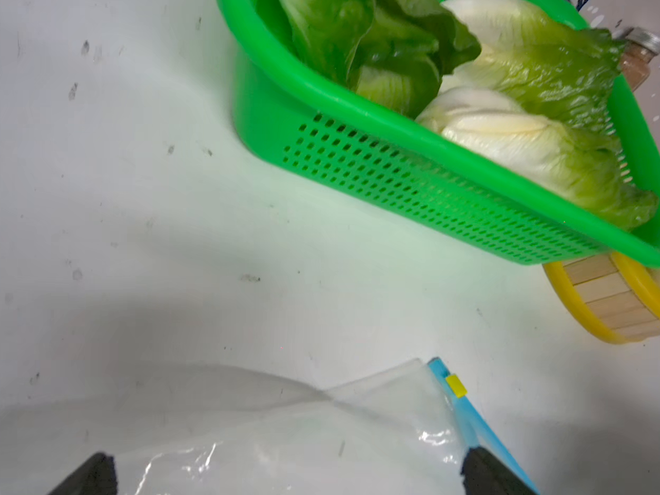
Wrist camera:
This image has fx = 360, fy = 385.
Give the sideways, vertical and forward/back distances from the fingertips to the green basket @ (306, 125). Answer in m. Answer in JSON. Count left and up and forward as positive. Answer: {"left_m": -0.012, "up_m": 0.063, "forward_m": 0.149}
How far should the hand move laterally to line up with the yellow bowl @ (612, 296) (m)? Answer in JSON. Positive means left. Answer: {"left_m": -0.290}
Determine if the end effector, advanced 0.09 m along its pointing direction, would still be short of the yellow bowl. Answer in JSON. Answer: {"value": true}
